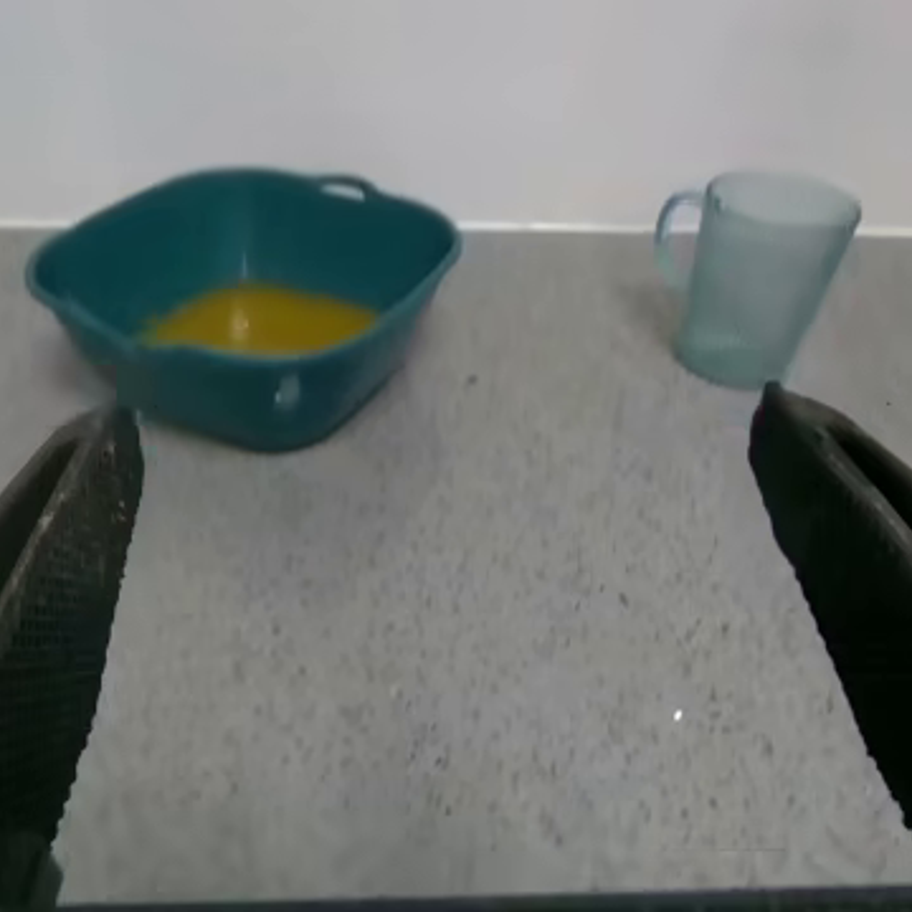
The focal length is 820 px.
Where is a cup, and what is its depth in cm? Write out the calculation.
Location: (741, 292)
Opposite edges: (690, 368), (780, 172)
Apparent span = sqrt((780 - 690)**2 + (368 - 172)**2) = 216 px
Actual span ~ 12.7 cm
Depth = focal length * actual span / apparent span = 820 * 12.7 / 216 = 48.2 cm
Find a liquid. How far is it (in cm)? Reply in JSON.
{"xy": [252, 317], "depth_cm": 55.6}
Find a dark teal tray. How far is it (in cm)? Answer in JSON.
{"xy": [302, 231], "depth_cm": 55.8}
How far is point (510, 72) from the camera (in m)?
0.610
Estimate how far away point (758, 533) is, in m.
0.408
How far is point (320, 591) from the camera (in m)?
0.374
